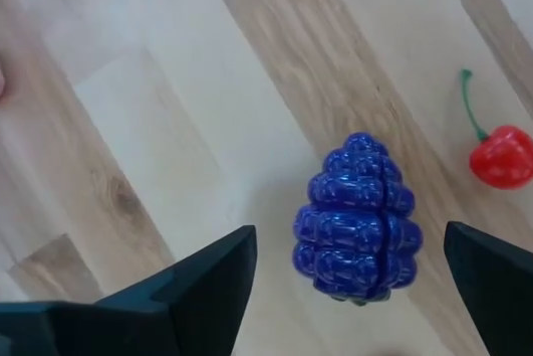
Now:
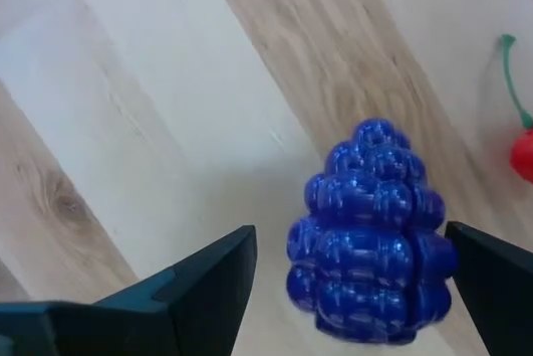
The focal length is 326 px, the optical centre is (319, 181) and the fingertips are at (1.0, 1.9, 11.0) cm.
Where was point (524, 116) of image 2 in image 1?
[478, 130]
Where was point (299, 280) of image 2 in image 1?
[302, 252]
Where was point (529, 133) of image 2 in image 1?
[482, 143]
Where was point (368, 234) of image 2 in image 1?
[352, 215]
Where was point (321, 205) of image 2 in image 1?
[318, 195]
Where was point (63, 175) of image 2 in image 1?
[124, 179]
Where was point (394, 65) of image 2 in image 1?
[378, 92]
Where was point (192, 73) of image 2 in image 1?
[225, 101]
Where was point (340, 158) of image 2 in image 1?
[333, 161]
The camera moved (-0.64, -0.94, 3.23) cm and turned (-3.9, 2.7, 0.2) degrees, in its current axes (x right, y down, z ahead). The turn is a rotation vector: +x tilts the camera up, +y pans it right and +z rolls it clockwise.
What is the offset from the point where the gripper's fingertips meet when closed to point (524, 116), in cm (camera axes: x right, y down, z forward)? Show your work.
In image 1: (478, 130)
Lens distortion: small
With the camera's turn undone = (478, 130) rotated by (3.9, -2.7, -0.2) degrees = (461, 108)
Disparity in x = 461 - 524 = -63 px
Pixels from centre = 461 - 319 = 142 px
Depth = (focal length * move right - pixels from centre * move ahead) / disparity = (326 * (-0.64) - 142 * 3.23) / (-63) = (-208.64 - 458.66) / (-63) = -667.3 / (-63) = 10.6 cm
Right of the camera = (x - centre x) * depth / focal length = (524 - 319) * 10.6 / 326 = 6.7 cm
Down from the camera = (y - centre y) * depth / focal length = (116 - 181) * 10.6 / 326 = -2.1 cm
From the fingertips = (right, down, depth) - fingertips = (6.7, -2.1, 10.6) - (1.0, 1.9, 11.0) = (5.7, -4.0, -0.4) cm
Between the fingers? no
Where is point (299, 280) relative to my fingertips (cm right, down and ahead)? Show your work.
In image 1: (302, 252)
Lens distortion: small
With the camera's turn undone = (302, 252) rotated by (3.9, -2.7, -0.2) degrees = (287, 229)
Disparity in y = 229 - 280 = -51 px
Pixels from centre = 229 - 181 = 48 px
Depth = (focal length * move down - pixels from centre * move ahead) / disparity = (326 * (-0.94) - 48 * 3.23) / (-51) = (-306.44 - 155.04) / (-51) = -461.48 / (-51) = 9.0 cm
Right of the camera = (x - centre x) * depth / focal length = (299 - 319) * 9.0 / 326 = -0.6 cm
Down from the camera = (y - centre y) * depth / focal length = (280 - 181) * 9.0 / 326 = 2.7 cm
From the fingertips = (right, down, depth) - fingertips = (-0.6, 2.7, 9.0) - (1.0, 1.9, 11.0) = (-1.6, 0.8, -2.0) cm
Between the fingers? yes
